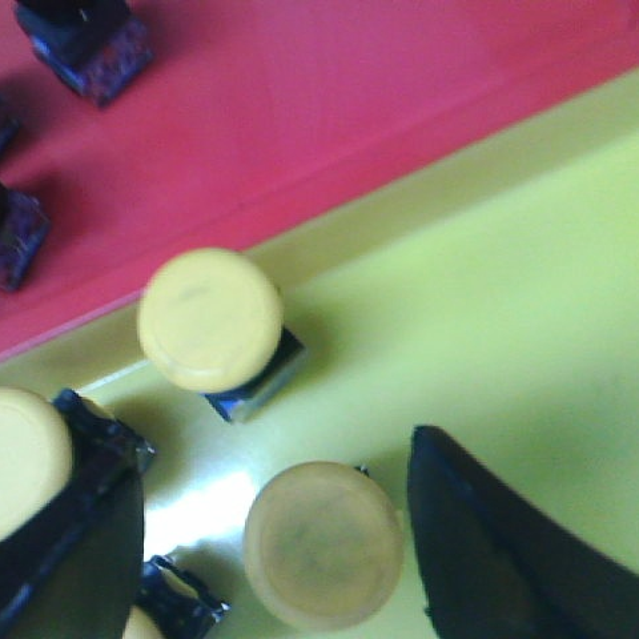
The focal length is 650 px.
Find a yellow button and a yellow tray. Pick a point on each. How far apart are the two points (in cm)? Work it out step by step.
Yellow button: at (211, 312), depth ~ 17.1 cm
Yellow tray: at (506, 298), depth ~ 23.9 cm
Gap across the image ~ 10.1 cm
Depth gap = 23.9 - 17.1 = 6.8 cm
Total distance = sqrt(gap across the image**2 + depth gap**2) = sqrt(10.1**2 + 6.8**2) = 12.2 cm
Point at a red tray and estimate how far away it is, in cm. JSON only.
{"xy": [272, 112], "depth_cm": 26.7}
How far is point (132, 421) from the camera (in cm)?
24.2
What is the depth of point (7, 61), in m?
0.29
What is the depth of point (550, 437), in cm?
22.5
